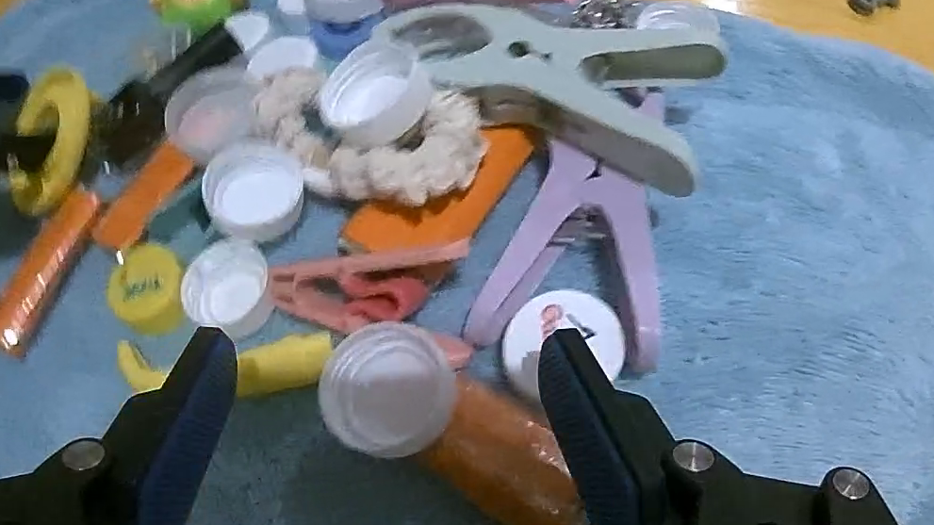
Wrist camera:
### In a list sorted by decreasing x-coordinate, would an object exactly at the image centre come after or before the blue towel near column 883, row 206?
after

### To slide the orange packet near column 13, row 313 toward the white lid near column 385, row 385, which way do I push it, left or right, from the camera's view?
right

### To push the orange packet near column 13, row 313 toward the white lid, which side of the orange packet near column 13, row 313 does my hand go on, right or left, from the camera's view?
left

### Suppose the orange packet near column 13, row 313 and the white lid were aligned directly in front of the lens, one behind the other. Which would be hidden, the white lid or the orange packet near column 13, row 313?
the orange packet

